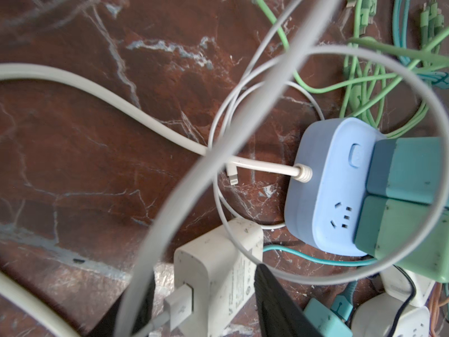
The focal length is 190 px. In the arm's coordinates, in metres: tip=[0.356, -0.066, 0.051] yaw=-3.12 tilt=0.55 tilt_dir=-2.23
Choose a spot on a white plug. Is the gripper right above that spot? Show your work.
White plug: pixel (212, 267)
Going straight down, the gripper lands at: (203, 276)
Offset right in the image ~ 0.004 m
Offset up in the image ~ 0.005 m
Image right, in the arm's axes = (cos(yaw), sin(yaw)) = (cos(-3.12), sin(-3.12)) = (-1.000, -0.022)
Image up, in the arm's axes = (-sin(yaw), cos(yaw)) = (0.022, -1.000)
Move = offset right * image right + offset up * image up = 0.004 * (-1.000, -0.022) + 0.005 * (0.022, -1.000) = (-0.004, -0.005) m
Target = tip + move = (0.356, -0.066) + (-0.004, -0.005) = (0.352, -0.071) m
Length of the move = sqrt((-0.004)**2 + (-0.005)**2) = 0.006 m
Lined up (within 0.02 m)? 0.006 < 0.02, so yes
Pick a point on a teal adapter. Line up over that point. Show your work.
Teal adapter: pixel (403, 177)
Going straight down, the gripper lands at: (203, 276)
Offset right in the image ~ 0.141 m
Offset up in the image ~ 0.043 m
Image right, in the arm's axes = (cos(yaw), sin(yaw)) = (cos(-3.12), sin(-3.12)) = (-1.000, -0.022)
Image up, in the arm's axes = (-sin(yaw), cos(yaw)) = (0.022, -1.000)
Move = offset right * image right + offset up * image up = 0.141 * (-1.000, -0.022) + 0.043 * (0.022, -1.000) = (-0.140, -0.046) m
Target = tip + move = (0.356, -0.066) + (-0.140, -0.046) = (0.216, -0.112) m
Length of the move = sqrt((-0.140)**2 + (-0.046)**2) = 0.147 m
Lined up already (within 0.02 m)? 0.147 >= 0.02, so no
